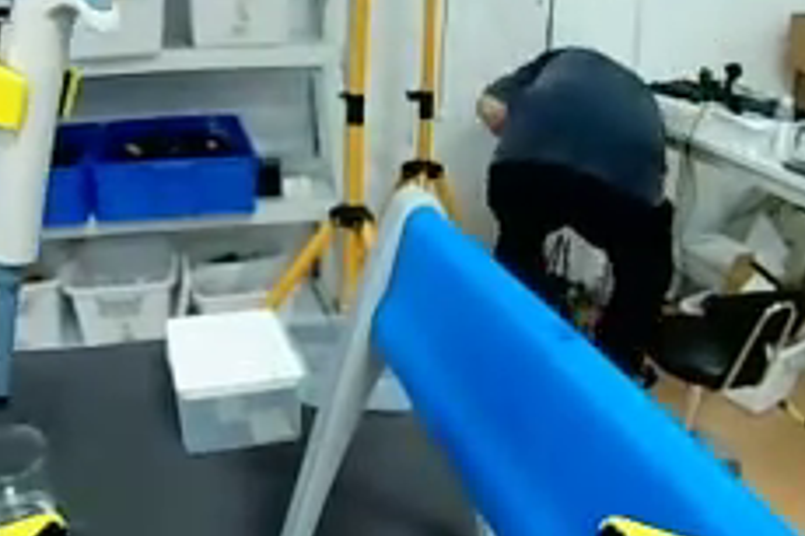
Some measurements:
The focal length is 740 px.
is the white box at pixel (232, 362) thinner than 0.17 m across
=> Yes.
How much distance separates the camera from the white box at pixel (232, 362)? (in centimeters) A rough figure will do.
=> 61 cm.
